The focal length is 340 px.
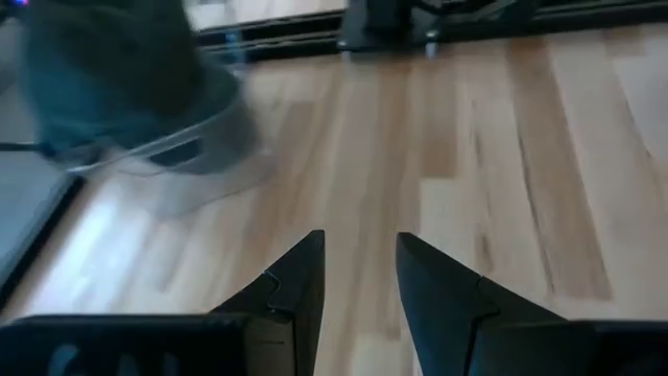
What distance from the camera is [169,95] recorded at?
0.981 feet

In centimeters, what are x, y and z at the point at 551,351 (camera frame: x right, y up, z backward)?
(2.8, -2.1, -4.3)

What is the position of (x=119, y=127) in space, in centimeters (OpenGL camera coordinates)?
(-18.7, 5.4, -28.9)

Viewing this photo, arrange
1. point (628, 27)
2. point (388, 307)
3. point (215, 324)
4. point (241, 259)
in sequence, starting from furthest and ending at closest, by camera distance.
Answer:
point (628, 27)
point (241, 259)
point (388, 307)
point (215, 324)

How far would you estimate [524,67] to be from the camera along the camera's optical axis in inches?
14.59

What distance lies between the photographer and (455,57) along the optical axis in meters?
0.403

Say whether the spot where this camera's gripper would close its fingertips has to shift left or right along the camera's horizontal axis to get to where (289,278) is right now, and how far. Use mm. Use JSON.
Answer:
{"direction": "left", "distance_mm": 20}

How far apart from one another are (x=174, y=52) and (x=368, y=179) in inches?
8.25

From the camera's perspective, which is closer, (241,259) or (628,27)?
(241,259)

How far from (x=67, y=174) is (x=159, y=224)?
0.166 meters

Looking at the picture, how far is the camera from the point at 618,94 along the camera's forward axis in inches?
12.81

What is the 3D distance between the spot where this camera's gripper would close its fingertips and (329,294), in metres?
0.185

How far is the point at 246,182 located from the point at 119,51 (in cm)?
16.1

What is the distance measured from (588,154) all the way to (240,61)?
434 millimetres

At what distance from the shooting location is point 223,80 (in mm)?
345

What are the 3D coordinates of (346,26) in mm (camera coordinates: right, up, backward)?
(13, 216, -441)

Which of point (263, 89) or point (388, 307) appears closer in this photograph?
point (388, 307)

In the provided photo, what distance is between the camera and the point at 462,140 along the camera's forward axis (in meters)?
0.335

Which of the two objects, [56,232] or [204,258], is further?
[56,232]

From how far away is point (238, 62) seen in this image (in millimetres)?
485

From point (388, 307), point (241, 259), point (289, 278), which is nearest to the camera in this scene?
point (289, 278)

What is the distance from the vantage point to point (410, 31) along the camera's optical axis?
410 mm

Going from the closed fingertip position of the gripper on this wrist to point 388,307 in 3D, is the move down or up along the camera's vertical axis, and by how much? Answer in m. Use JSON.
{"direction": "down", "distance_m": 0.072}

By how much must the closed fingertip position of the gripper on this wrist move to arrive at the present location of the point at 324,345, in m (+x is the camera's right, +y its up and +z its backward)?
(-0.020, -0.100, -0.150)

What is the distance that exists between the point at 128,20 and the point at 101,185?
235 mm

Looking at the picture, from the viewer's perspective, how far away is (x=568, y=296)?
0.241 meters

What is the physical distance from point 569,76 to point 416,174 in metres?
0.198
